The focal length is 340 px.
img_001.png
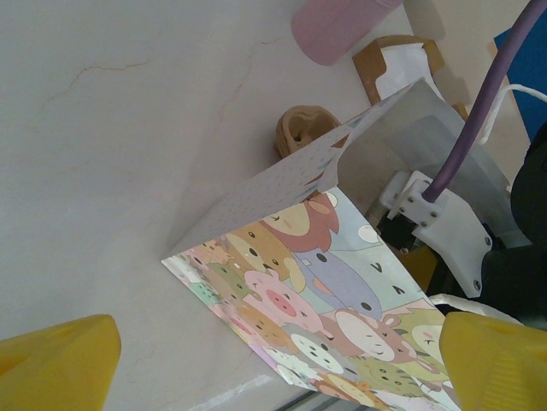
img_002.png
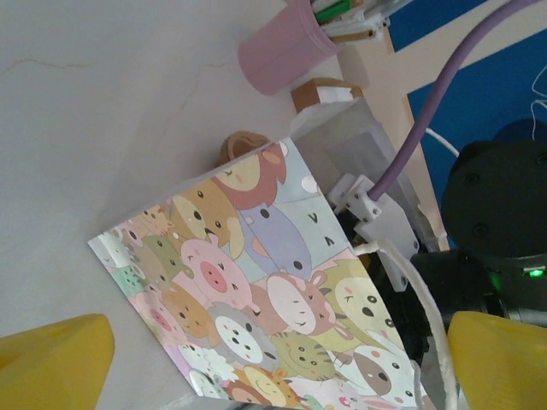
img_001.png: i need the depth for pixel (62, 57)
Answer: Approx. 13.6 inches
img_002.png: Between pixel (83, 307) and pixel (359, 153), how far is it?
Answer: Approx. 11.3 inches
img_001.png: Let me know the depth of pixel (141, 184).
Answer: Approx. 14.1 inches
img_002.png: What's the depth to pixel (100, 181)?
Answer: Approx. 14.0 inches
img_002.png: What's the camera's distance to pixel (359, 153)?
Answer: Approx. 10.3 inches
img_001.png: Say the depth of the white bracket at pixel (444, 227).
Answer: Approx. 7.7 inches
